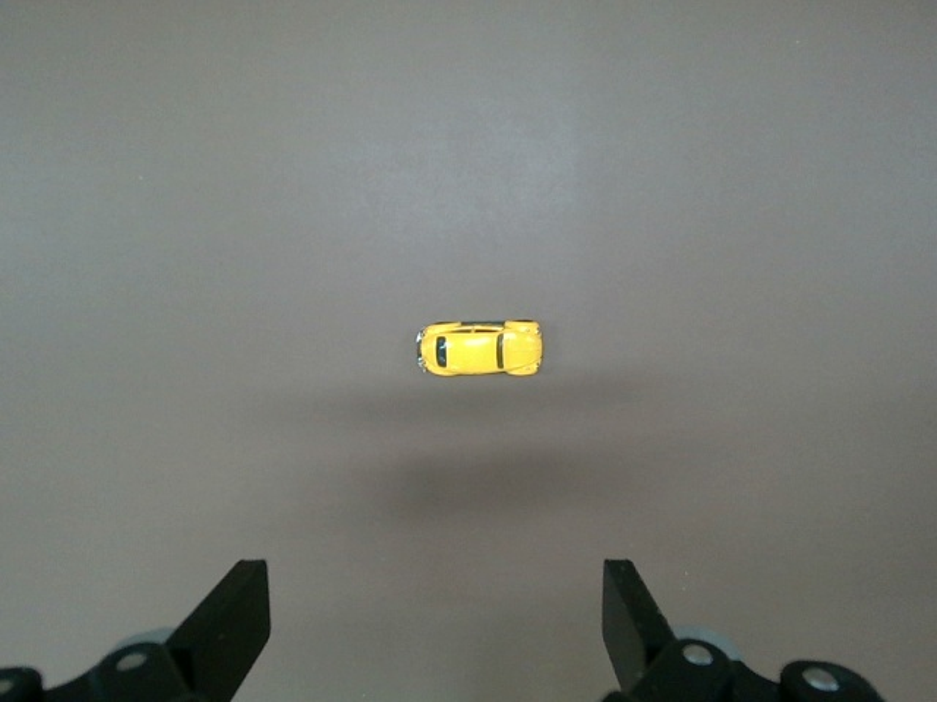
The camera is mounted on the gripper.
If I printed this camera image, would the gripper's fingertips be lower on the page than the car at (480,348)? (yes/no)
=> yes
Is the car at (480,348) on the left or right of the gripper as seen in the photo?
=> right
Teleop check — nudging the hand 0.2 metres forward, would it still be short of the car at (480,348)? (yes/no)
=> yes
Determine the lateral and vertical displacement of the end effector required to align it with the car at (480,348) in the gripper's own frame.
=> 0.016 metres to the right and 0.042 metres up
